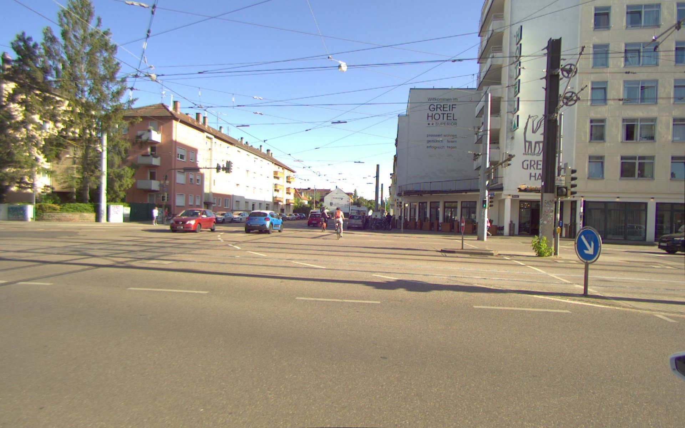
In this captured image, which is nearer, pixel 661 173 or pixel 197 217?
pixel 197 217

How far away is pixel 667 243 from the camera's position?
19.4 metres

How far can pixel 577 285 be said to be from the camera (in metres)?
7.05

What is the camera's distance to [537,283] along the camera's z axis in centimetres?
726

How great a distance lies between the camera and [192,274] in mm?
7199

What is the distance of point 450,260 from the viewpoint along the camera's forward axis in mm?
10528

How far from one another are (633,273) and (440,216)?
28.4 meters

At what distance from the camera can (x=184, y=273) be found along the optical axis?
724 cm

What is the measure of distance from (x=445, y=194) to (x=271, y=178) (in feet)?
143

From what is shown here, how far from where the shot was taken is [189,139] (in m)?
46.0

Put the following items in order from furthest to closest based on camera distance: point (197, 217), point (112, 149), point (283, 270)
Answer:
point (112, 149) > point (197, 217) > point (283, 270)

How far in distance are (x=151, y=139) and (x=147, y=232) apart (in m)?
29.8

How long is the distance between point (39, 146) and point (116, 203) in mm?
10256

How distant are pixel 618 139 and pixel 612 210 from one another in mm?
5397

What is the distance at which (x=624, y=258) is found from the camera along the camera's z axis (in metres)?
12.8

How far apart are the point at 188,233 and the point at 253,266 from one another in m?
10.7

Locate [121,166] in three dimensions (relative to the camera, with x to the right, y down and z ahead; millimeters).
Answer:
(-21979, -4685, 34468)

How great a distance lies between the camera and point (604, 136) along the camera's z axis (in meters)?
27.7

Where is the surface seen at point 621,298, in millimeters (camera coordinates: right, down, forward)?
(4870, 1381, 6188)

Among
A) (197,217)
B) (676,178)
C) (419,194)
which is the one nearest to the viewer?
(197,217)

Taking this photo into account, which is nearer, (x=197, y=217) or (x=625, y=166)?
(x=197, y=217)

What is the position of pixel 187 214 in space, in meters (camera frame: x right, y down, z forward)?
(-9.60, -0.11, 21.34)

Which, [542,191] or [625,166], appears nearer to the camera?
[542,191]
